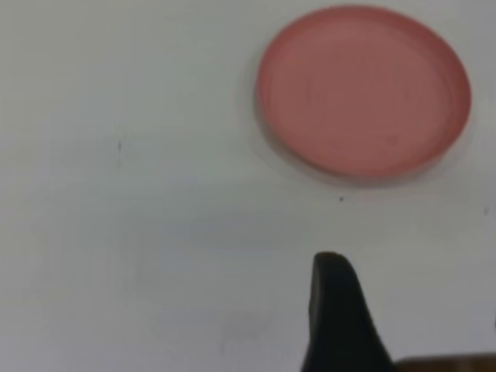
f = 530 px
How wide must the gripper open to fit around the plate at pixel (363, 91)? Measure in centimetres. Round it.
20
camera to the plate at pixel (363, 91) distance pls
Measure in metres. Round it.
0.52
